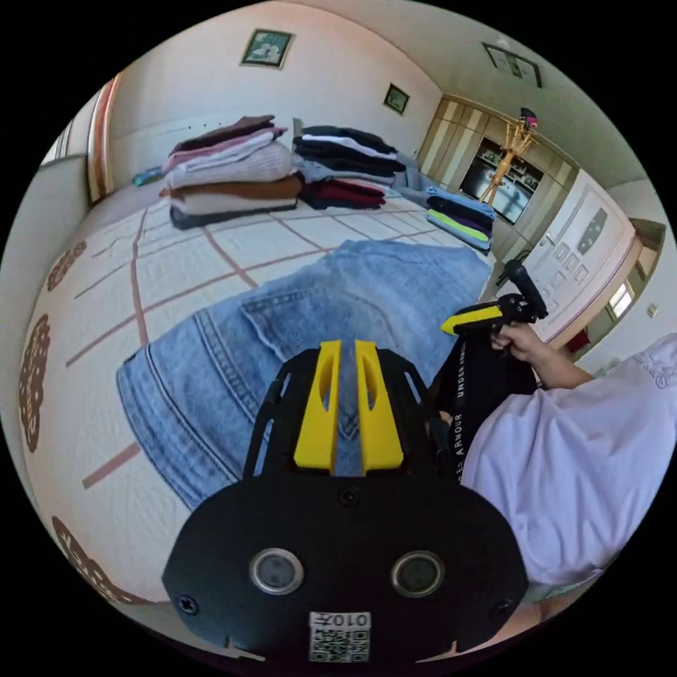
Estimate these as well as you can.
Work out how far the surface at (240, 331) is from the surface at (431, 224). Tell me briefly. About 123.0 cm, straight-line.
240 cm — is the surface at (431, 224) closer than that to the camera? yep
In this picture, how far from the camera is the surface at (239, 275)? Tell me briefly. Approximately 33.9 cm.
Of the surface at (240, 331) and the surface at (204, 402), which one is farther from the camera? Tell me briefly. The surface at (240, 331) is the more distant one.
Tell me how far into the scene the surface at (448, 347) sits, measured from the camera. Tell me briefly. Around 36.7 cm.
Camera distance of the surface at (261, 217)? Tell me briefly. About 50.6 cm.
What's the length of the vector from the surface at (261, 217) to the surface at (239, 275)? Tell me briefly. About 31.0 cm apart.
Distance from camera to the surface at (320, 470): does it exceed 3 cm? yep
